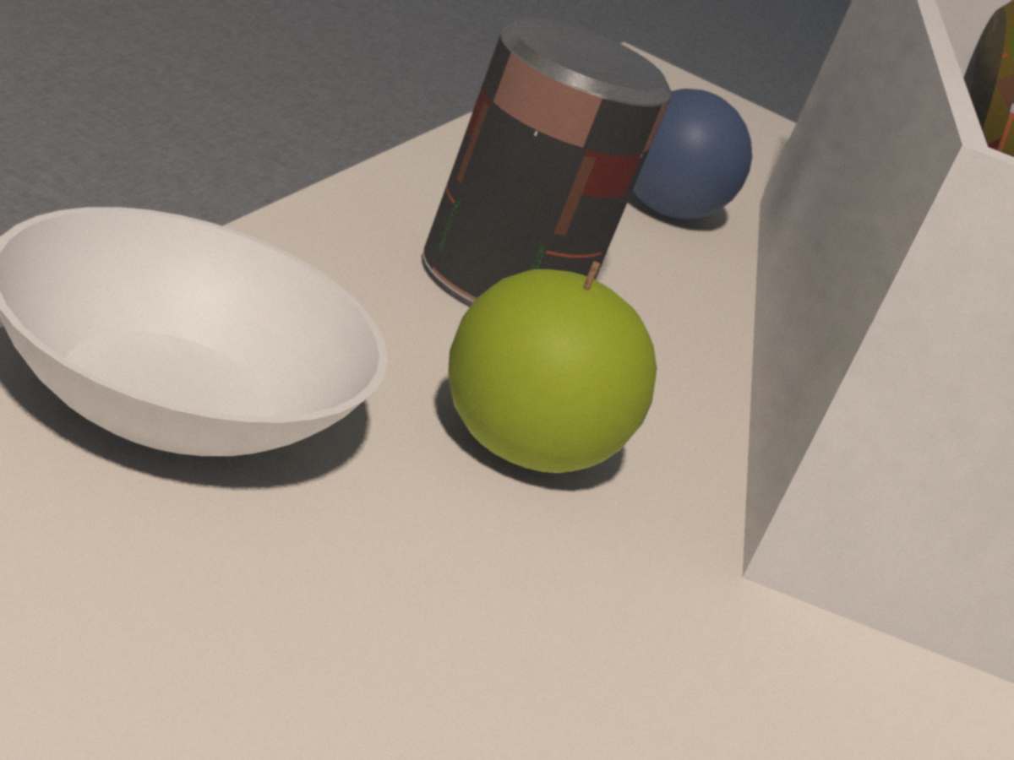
**Question:** How far off is the can at (x=545, y=157) from whoever took this picture?
**Answer:** Depth: 66.1 cm.

**Question:** For the ball at (x=695, y=157) and the bowl at (x=184, y=330), which is farther from the camera?
**Answer:** The ball is deeper.

**Question:** Could you check if the spot at (x=68, y=392) is closer to the camera than 110 cm?
**Answer:** Yes

**Question:** closer one? the spot at (x=931, y=325) / the spot at (x=198, y=182)
**Answer:** I'd say the spot at (x=931, y=325).

**Question:** How far back from the lens is the spot at (x=672, y=211)?
**Answer:** The spot at (x=672, y=211) sits about 85.3 cm away.

**Question:** From this vantage point, how far off is the spot at (x=296, y=426)?
**Answer:** 50.6 cm or so.

**Question:** distance camera the spot at (x=253, y=303)
**Answer:** I'd say 59.5 cm.

**Question:** Depth of the spot at (x=274, y=741) from the viewer?
**Answer:** It's roughly 43.5 cm from the lens.

